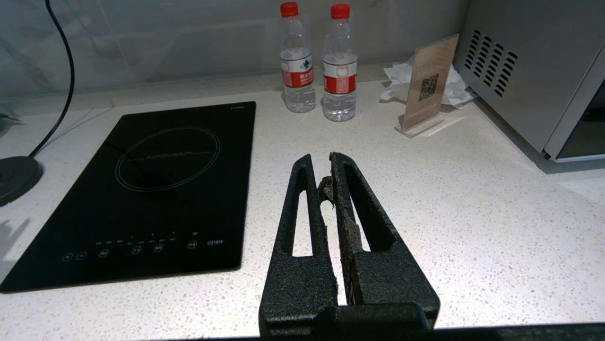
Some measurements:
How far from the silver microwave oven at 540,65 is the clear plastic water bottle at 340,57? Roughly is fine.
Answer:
about 31 cm
